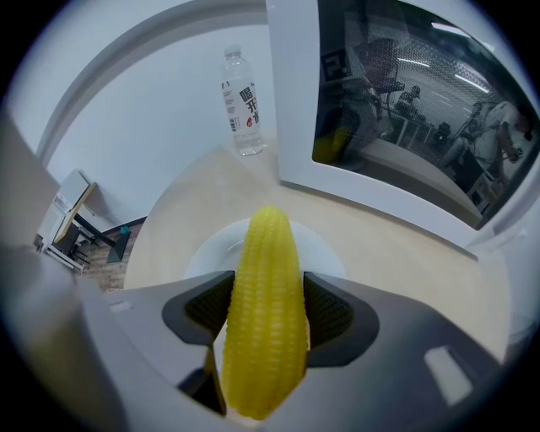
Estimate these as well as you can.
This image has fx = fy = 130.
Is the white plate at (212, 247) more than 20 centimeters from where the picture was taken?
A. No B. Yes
A
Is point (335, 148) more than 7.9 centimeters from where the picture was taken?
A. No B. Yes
B
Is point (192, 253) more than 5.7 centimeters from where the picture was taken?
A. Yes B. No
A
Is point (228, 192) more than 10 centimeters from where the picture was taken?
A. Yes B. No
A
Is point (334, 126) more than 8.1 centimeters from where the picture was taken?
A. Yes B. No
A
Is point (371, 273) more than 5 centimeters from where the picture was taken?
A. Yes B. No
A
